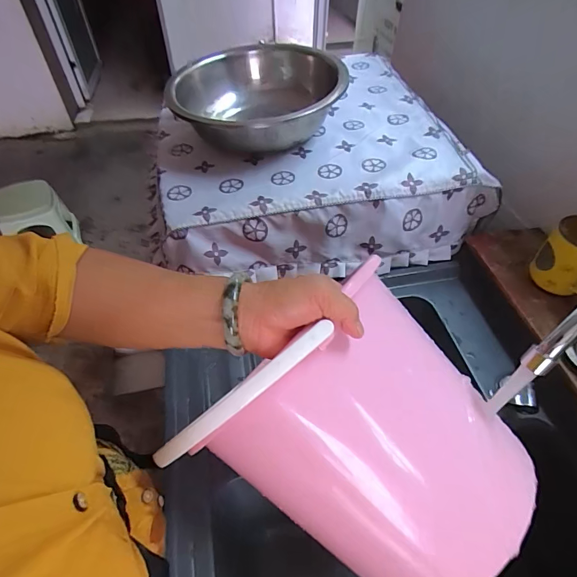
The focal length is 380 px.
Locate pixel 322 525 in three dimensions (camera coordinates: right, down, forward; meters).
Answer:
(0.034, 0.244, 0.393)

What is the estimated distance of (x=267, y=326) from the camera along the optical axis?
307 millimetres

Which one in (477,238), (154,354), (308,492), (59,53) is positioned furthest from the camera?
(59,53)

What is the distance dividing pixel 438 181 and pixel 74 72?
2322 mm

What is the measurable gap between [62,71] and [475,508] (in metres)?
2.563

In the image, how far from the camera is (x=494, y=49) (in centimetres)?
94.9

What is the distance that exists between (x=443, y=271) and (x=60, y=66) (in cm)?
228.8

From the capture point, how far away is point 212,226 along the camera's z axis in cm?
58.7

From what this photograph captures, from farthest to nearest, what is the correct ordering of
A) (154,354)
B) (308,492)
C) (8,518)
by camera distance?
(154,354), (308,492), (8,518)

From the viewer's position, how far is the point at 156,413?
1.375m

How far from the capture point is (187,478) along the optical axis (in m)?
0.488

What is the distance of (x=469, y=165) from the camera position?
63.5 cm

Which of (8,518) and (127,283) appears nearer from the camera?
(8,518)

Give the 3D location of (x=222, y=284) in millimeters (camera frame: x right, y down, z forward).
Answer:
(-55, -3, 311)

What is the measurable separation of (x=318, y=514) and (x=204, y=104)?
682mm

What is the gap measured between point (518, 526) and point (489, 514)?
0.025 metres

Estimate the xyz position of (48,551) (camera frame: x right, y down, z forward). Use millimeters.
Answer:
(-137, 150, 214)

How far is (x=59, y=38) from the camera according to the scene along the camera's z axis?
6.391 feet

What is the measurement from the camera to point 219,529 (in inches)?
24.28

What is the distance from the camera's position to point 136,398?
4.593 ft

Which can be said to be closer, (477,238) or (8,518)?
(8,518)

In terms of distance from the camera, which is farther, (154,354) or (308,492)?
(154,354)

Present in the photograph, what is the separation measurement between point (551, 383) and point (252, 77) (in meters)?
0.725
